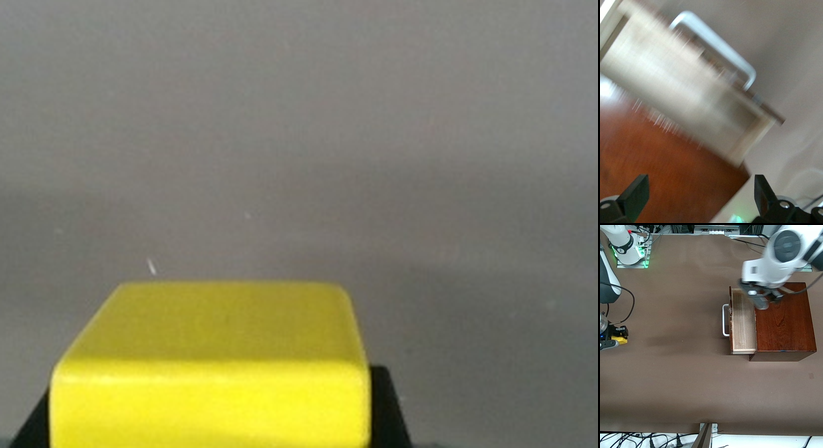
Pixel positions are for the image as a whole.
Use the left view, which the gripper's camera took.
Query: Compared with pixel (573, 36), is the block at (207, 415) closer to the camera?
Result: yes
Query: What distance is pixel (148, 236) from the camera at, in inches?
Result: That's 11.8 inches.
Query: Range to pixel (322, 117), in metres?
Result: About 0.284 metres from the camera.
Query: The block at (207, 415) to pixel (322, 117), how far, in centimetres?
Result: About 17.7 centimetres apart.
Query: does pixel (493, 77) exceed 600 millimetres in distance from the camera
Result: no
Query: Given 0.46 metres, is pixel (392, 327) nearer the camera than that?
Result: yes
